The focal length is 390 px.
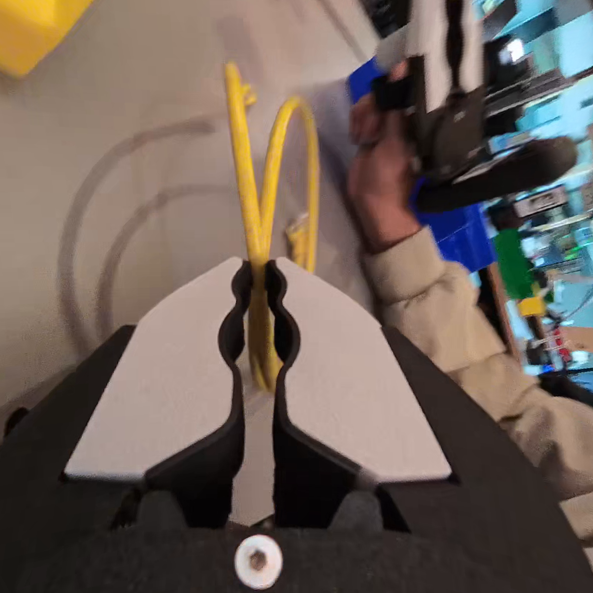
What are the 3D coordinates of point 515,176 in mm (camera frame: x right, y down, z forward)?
(162, -91, 306)

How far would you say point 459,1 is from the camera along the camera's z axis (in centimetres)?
29.7

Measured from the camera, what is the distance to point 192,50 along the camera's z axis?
0.250 m

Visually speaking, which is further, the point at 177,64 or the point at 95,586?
the point at 177,64

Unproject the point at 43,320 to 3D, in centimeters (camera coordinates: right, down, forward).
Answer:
(-9.1, 0.9, 13.1)

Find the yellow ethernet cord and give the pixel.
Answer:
(250, 192)

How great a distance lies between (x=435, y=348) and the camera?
37.6 cm

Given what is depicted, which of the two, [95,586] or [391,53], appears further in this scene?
[391,53]

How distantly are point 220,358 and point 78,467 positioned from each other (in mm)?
33

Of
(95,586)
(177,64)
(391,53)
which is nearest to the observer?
(95,586)

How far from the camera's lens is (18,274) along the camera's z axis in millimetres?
128

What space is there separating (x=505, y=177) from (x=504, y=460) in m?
0.297

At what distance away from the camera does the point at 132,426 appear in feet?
0.224

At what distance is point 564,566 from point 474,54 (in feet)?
1.215

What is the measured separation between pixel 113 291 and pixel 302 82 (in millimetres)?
338

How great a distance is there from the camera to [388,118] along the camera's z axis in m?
0.342

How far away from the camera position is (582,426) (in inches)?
16.15

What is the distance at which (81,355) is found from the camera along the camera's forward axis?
0.460ft
